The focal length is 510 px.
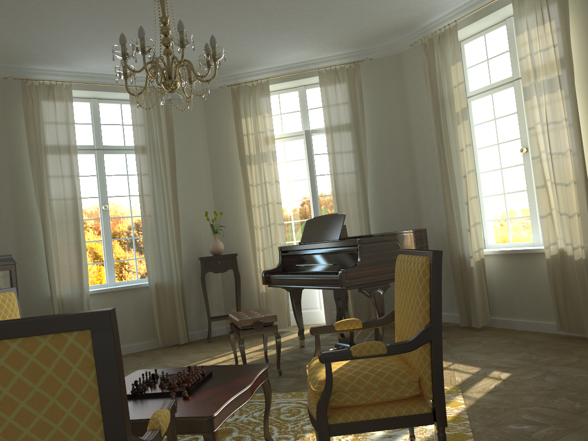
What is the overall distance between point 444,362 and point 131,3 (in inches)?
173

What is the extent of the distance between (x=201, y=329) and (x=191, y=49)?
367cm

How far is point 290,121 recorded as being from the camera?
7.36 m

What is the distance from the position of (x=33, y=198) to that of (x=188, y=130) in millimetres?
2211

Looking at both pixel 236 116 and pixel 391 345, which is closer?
pixel 391 345

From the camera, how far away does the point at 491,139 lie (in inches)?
234

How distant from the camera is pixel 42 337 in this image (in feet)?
3.93

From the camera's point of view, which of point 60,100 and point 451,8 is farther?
point 60,100

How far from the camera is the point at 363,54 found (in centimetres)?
674

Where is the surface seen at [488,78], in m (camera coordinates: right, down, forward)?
(2.26, -1.65, 5.93)

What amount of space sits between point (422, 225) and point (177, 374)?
14.8ft

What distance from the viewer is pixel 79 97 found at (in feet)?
22.2

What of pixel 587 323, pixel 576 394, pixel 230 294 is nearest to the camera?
pixel 576 394

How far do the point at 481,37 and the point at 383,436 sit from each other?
4829mm

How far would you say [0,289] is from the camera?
352 centimetres

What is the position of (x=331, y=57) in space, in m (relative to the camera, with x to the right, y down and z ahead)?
(0.49, -2.18, 6.80)

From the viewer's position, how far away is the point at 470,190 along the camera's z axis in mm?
5645

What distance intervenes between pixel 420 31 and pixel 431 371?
504 cm

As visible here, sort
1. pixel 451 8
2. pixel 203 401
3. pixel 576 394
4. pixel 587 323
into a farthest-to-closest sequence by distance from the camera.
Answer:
pixel 451 8, pixel 587 323, pixel 576 394, pixel 203 401

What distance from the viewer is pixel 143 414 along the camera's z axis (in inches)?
90.6

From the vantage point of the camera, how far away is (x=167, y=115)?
22.5 feet

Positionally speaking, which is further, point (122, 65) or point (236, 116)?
point (236, 116)

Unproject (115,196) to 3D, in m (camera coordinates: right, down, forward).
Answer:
(-2.42, -0.33, 6.89)
